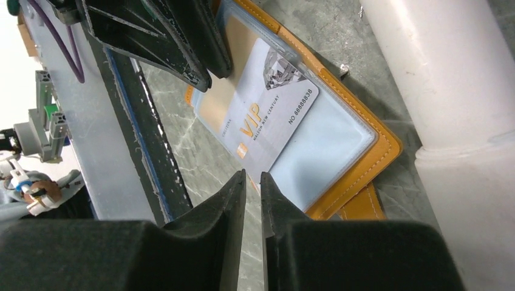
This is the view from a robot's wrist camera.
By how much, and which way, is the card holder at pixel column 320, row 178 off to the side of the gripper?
right: 3.9 cm
